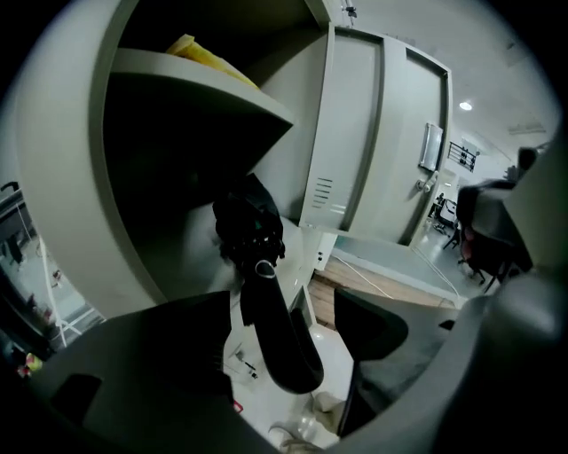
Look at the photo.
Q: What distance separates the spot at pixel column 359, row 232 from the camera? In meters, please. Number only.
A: 0.25
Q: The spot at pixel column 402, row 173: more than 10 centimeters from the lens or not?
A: Yes.
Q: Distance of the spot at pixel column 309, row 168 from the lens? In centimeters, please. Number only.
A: 24
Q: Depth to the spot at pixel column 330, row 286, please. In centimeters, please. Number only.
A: 111
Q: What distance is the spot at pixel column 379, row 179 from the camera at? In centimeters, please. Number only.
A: 20
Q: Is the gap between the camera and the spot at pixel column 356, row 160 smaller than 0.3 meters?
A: Yes.
